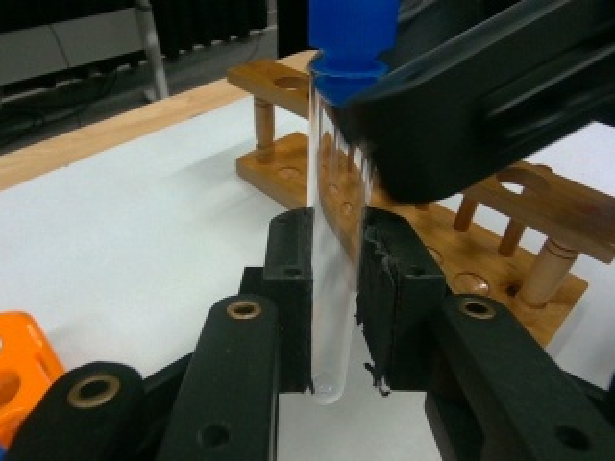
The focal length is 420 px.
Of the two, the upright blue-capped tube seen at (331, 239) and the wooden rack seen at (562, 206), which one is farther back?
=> wooden rack
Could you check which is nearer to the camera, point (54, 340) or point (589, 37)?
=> point (589, 37)
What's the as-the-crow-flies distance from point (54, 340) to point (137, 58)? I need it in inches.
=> 86.3
